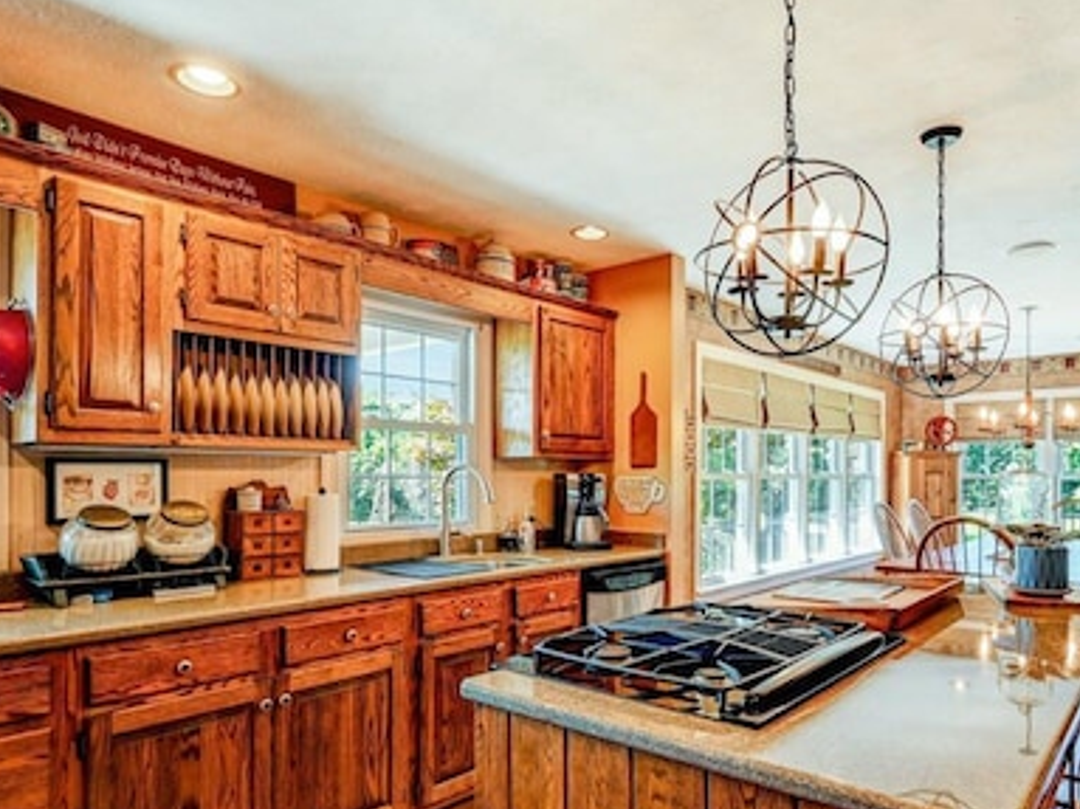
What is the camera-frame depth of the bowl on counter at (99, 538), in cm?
238.1
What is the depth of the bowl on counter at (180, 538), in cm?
258.6
